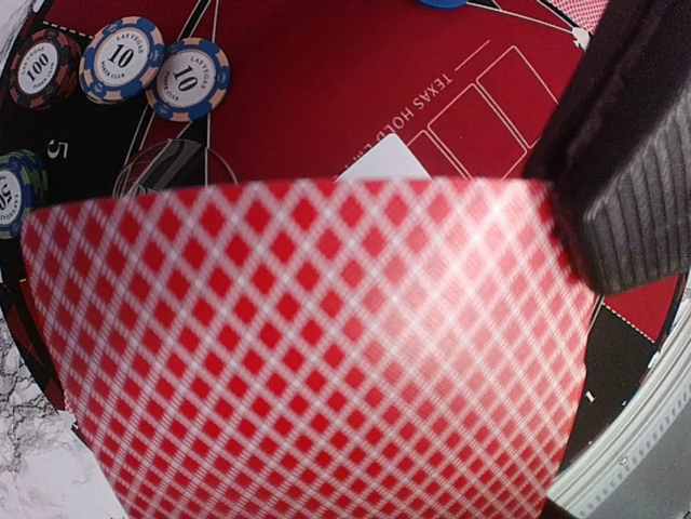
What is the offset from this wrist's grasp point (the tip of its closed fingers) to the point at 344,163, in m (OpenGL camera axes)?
(-0.004, 0.098, -0.063)

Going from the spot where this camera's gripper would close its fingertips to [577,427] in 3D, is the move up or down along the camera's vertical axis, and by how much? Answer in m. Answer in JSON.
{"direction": "down", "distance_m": 0.065}

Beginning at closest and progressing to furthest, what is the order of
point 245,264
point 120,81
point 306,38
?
point 245,264 < point 120,81 < point 306,38

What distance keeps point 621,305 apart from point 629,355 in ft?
0.16

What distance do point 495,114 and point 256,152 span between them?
0.382 ft

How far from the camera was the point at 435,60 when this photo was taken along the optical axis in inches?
5.98

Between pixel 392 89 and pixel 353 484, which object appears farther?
pixel 392 89

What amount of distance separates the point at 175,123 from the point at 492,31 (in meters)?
0.16

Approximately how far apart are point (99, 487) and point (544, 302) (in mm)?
275

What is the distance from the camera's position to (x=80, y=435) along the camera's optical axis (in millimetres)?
162

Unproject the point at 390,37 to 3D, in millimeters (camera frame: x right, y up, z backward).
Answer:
(18, 107, -147)

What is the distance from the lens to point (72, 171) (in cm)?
13.6

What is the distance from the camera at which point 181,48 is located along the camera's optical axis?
0.429 ft

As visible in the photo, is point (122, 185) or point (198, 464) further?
point (122, 185)

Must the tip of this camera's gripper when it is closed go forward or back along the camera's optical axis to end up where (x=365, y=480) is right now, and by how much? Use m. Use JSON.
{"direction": "back", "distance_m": 0.051}

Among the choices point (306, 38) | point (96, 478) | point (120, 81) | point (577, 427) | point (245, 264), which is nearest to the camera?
point (245, 264)

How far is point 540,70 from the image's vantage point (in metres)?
0.16

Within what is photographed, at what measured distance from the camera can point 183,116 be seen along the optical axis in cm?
13.8

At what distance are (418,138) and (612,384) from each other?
0.742 feet

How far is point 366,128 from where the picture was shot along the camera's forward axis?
0.15 meters

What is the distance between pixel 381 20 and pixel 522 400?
0.17 meters

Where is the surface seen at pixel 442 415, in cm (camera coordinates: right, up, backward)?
(1.1, -1.8, -4.0)

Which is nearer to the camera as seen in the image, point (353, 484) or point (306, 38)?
point (353, 484)

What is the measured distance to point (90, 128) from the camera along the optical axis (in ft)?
0.44

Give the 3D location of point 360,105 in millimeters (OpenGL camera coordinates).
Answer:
(4, 72, -152)

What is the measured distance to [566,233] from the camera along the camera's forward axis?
1.30 inches

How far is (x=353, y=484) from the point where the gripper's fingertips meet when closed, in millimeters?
57
